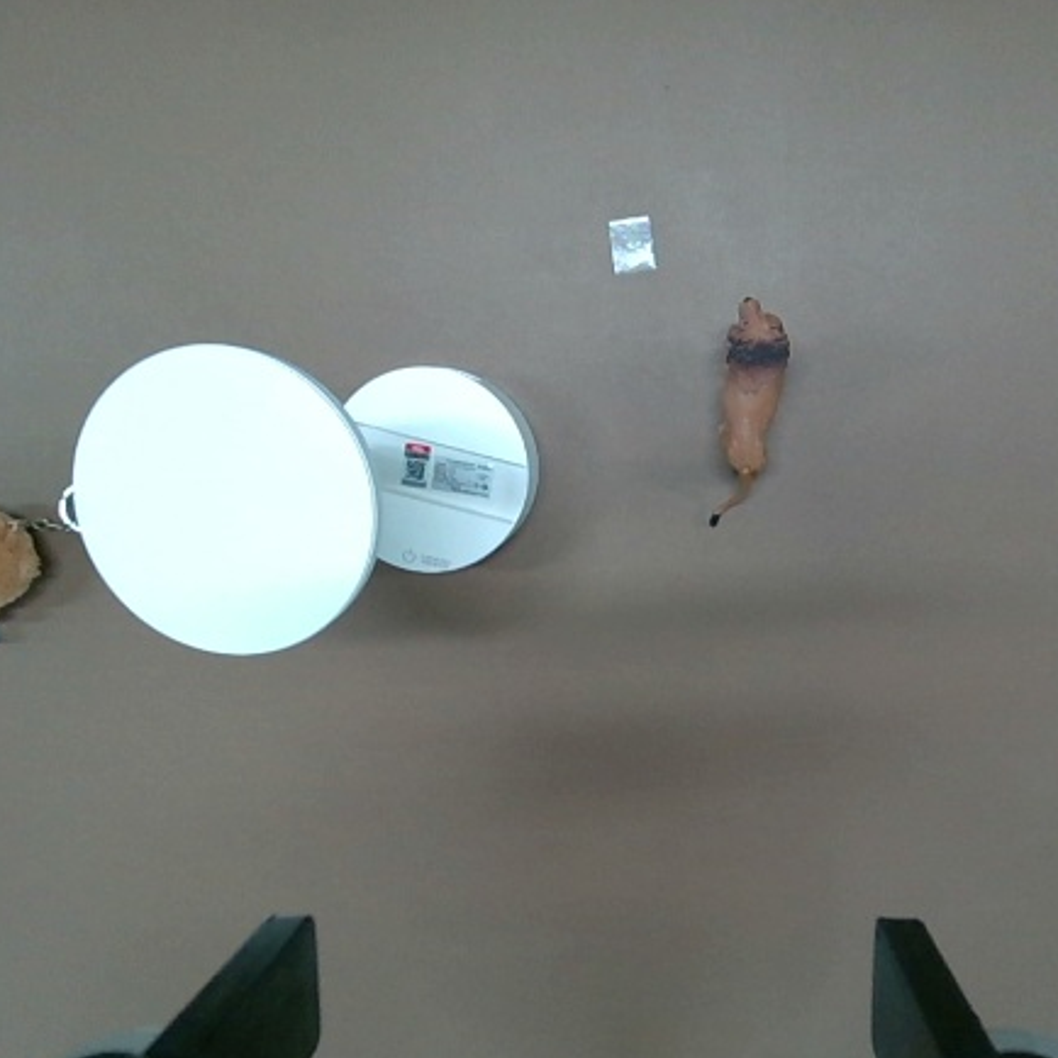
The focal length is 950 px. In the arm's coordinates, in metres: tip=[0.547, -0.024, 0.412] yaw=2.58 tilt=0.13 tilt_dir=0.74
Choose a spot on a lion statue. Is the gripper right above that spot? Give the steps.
Lion statue: pixel (752, 401)
Going straight down, the gripper lands at: (666, 537)
Offset right in the image ≈ 0.049 m
Offset up in the image ≈ 0.083 m
Image right, in the arm's axes = (cos(yaw), sin(yaw)) = (cos(2.58), sin(2.58)) = (-0.846, 0.533)
Image up, in the arm's axes = (-sin(yaw), cos(yaw)) = (-0.533, -0.846)
Move = offset right × image right + offset up × image up = 0.049 × (-0.846, 0.533) + 0.083 × (-0.533, -0.846) = (-0.086, -0.044) m
Target = tip + move = (0.547, -0.024) + (-0.086, -0.044) = (0.461, -0.068) m
Length of the move = √((-0.086)² + (-0.044)²) = 0.097 m
Lined up (within 0.02 m)? 0.097 ≥ 0.02, so no
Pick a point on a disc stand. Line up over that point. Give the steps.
Disc stand: pixel (227, 498)
Going straight down, the gripper lands at: (666, 537)
Offset right in the image ≈ -0.156 m
Offset up in the image ≈ 0.054 m
Image right, in the arm's axes = (cos(yaw), sin(yaw)) = (cos(2.58), sin(2.58)) = (-0.846, 0.533)
Image up, in the arm's axes = (-sin(yaw), cos(yaw)) = (-0.533, -0.846)
Move = offset right × image right + offset up × image up = -0.156 × (-0.846, 0.533) + 0.054 × (-0.533, -0.846) = (0.103, -0.129) m
Target = tip + move = (0.547, -0.024) + (0.103, -0.129) = (0.650, -0.153) m
Length of the move = √(0.103² + (-0.129)²) = 0.165 m
Lined up before moving (within 0.02 m)? 0.165 ≥ 0.02, so no
